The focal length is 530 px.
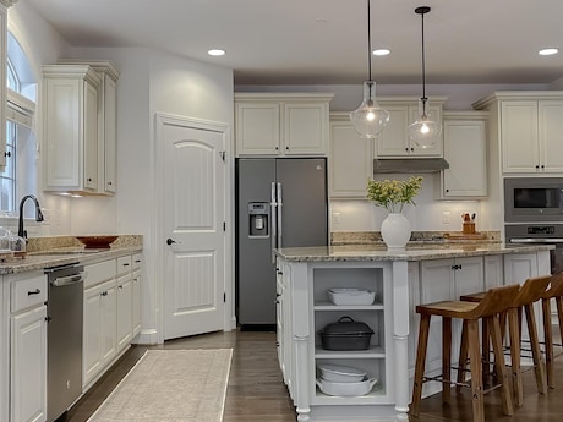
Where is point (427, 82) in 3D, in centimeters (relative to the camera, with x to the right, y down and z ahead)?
(179, -157, 661)

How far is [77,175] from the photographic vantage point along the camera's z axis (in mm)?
4235

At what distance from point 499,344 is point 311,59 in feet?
11.6

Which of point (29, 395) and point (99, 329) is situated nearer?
point (29, 395)

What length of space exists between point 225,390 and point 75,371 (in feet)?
3.24

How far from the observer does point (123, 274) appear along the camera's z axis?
13.6ft

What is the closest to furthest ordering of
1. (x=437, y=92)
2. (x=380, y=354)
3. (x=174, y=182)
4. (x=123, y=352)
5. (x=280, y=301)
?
(x=380, y=354)
(x=280, y=301)
(x=123, y=352)
(x=174, y=182)
(x=437, y=92)

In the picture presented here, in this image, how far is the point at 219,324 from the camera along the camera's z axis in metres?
5.45

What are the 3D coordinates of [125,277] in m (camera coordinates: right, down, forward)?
(-1.27, 0.54, 4.23)

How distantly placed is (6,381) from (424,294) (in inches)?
89.3

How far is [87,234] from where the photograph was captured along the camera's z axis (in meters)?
4.92

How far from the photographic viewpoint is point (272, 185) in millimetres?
5633

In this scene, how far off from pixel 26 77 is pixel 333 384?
3232 millimetres

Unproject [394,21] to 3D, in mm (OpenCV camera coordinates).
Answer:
(956, -1607, 4566)

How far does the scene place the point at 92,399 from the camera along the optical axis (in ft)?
10.7

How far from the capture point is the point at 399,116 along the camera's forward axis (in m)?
6.16

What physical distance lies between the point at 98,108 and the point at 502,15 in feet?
11.7

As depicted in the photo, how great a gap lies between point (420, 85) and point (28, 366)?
5674 millimetres

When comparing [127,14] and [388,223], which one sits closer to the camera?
[388,223]

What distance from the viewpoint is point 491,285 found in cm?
373

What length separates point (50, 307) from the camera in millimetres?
2563

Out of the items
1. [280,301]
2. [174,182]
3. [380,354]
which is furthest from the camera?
[174,182]

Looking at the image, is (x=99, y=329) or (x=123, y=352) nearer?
(x=99, y=329)
